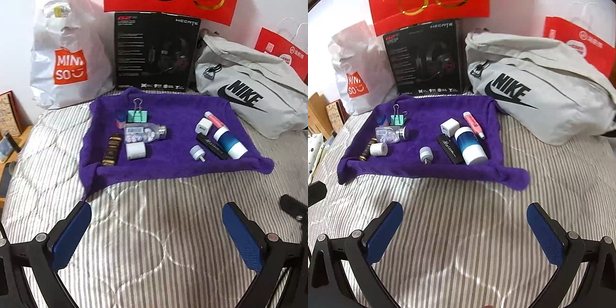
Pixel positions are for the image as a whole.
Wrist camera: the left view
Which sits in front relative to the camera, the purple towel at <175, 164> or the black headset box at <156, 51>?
the purple towel
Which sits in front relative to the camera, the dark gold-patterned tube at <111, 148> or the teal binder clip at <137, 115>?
the dark gold-patterned tube
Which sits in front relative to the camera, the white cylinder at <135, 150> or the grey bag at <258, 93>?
the white cylinder
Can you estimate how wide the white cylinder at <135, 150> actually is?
1.4 in
